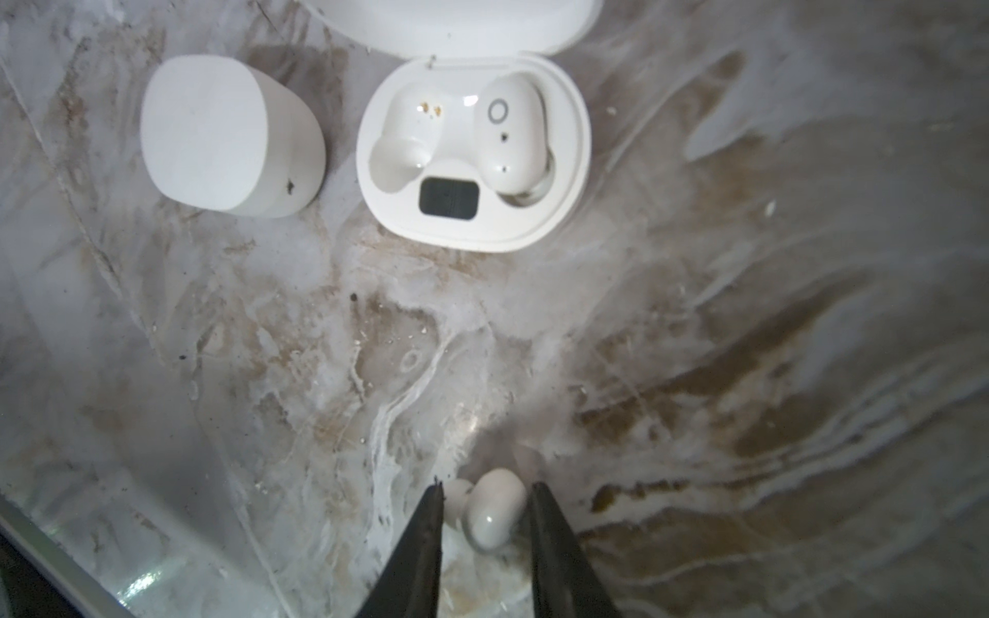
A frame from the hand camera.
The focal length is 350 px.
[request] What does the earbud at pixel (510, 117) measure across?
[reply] 0.014 metres
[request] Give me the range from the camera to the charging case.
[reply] 0.078 metres
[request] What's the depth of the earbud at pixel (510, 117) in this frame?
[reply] 0.068 metres
